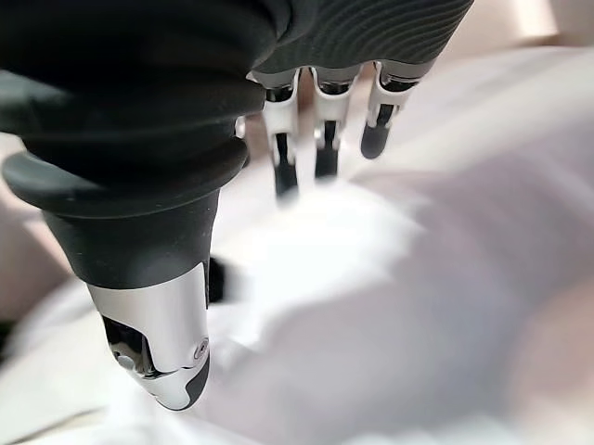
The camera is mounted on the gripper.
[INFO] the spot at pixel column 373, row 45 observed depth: 0.09 metres.
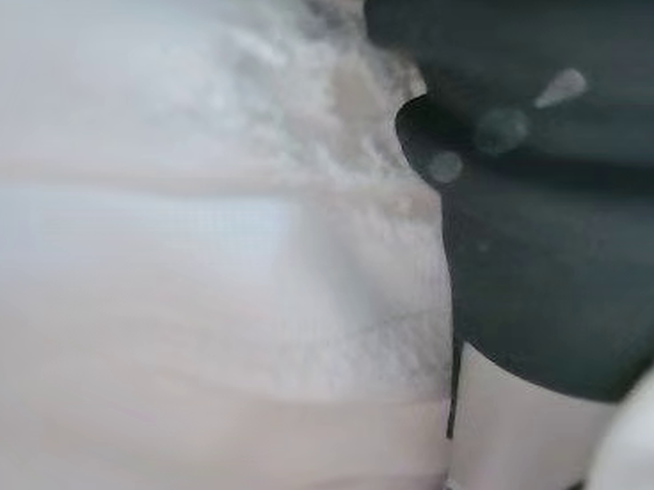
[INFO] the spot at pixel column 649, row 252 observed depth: 0.08 metres.
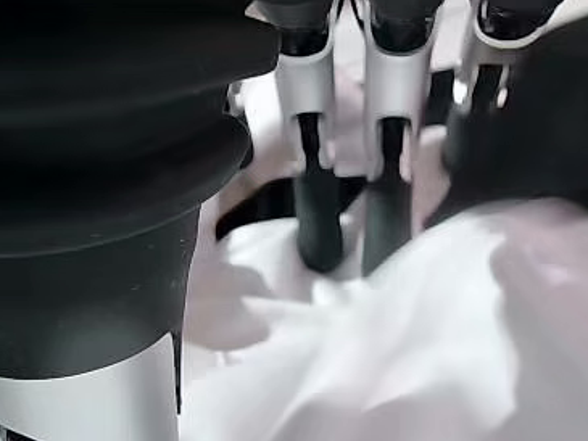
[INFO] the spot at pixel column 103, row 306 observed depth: 0.06 metres.
